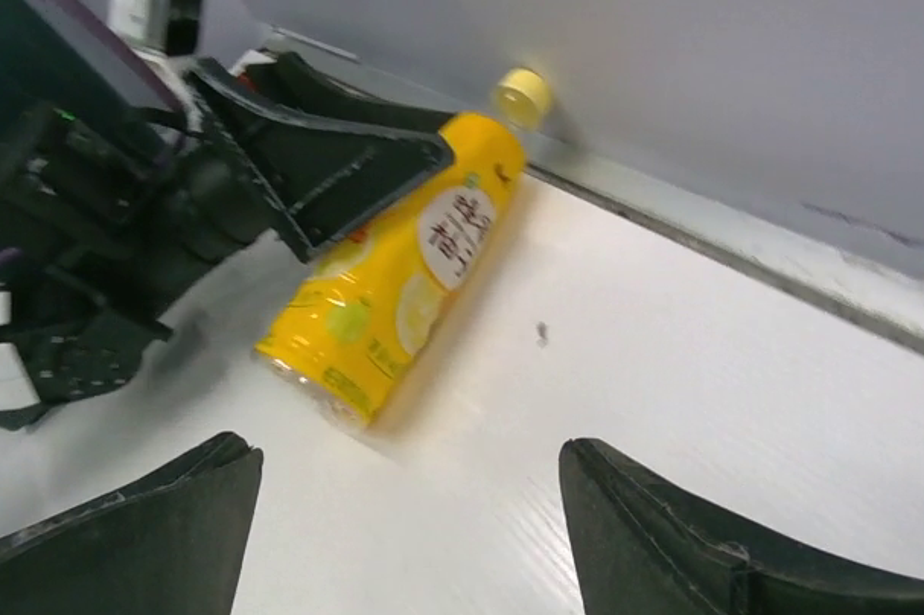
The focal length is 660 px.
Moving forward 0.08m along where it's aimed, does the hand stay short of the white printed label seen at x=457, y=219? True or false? true
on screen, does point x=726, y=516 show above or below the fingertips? below
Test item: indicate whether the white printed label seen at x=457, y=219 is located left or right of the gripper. right
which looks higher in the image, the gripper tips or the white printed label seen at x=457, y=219 the white printed label seen at x=457, y=219
